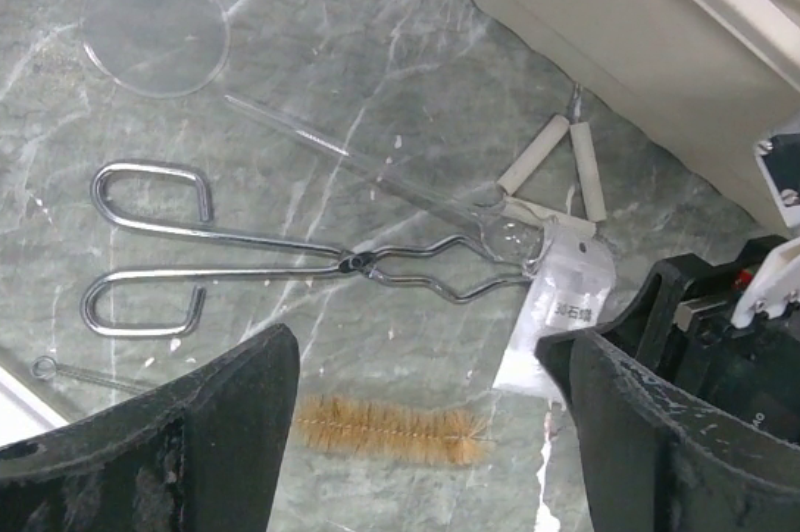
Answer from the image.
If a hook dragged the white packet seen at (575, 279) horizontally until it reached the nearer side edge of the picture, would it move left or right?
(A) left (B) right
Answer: (B) right
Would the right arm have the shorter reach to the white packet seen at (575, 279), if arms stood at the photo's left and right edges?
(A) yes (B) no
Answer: (A) yes
